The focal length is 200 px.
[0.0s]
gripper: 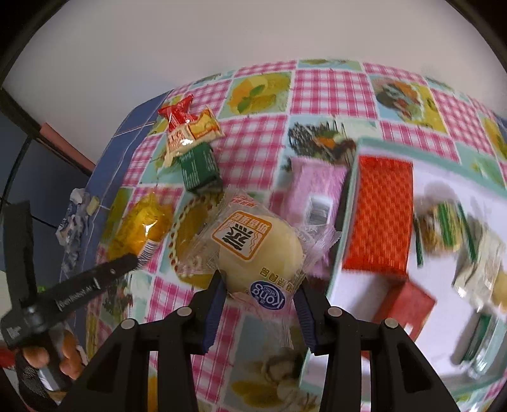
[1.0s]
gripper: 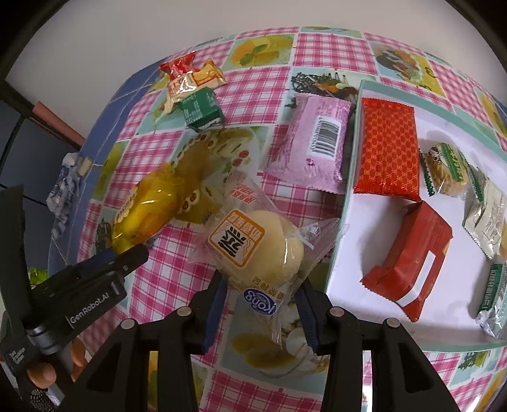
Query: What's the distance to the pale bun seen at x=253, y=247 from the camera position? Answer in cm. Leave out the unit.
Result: 10.5
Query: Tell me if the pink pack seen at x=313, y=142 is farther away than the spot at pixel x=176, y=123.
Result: no
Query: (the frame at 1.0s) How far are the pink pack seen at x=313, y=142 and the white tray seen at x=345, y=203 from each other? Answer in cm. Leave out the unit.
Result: 5.0
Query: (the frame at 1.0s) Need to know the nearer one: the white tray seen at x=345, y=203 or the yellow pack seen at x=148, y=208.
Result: white tray
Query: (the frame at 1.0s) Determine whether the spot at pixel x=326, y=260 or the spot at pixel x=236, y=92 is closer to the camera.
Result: spot at pixel x=326, y=260
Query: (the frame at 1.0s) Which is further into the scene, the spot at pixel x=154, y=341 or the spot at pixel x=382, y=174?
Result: spot at pixel x=382, y=174
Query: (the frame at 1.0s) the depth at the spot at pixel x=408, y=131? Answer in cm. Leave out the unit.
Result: 12.4
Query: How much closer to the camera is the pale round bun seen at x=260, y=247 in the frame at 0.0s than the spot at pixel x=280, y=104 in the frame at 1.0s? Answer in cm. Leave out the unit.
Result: 8.5
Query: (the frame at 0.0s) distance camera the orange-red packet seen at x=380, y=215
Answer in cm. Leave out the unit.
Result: 14.4
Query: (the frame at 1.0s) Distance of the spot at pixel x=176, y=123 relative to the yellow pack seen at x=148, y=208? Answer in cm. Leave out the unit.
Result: 15.2
